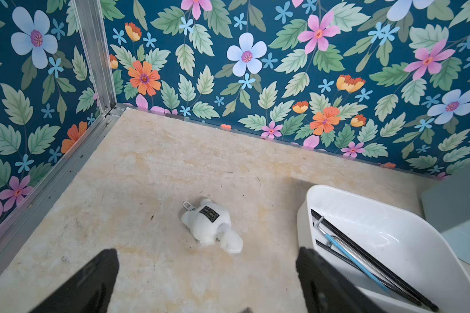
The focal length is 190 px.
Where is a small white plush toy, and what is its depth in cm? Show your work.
Position in the image: (207, 221)
Edges: (198, 207), (234, 253)
Apparent size = √((234 - 198)² + (253 - 207)²) = 58 px
True size ≈ 8.5 cm
Distance = focal length · true size / apparent size = 190 · 8.5 / 58 = 27.8 cm
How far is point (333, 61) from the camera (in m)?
0.427
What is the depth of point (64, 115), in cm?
42.3
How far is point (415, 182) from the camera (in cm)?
52.5
